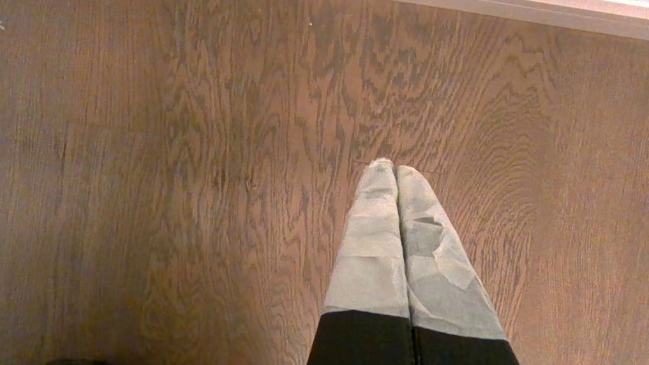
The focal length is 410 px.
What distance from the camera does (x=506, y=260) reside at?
1.801 ft

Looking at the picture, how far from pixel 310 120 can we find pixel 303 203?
0.370ft

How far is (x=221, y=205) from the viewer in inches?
22.37

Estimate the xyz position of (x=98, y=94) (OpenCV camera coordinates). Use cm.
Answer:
(-29.9, -11.6, 57.2)

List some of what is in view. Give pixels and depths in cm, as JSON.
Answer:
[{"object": "wooden floor", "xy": [136, 191], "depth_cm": 57.4}]

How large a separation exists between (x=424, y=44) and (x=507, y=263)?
1.047 ft

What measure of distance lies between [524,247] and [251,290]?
1.253ft

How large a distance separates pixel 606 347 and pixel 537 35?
44.9cm

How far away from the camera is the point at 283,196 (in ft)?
1.85

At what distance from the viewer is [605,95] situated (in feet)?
1.75

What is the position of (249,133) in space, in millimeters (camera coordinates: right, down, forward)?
(-99, -66, 563)

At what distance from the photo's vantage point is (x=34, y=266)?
584 millimetres

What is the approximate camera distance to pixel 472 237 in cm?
54.8

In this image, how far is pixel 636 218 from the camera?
1.764 ft

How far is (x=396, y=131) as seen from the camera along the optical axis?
0.55 meters
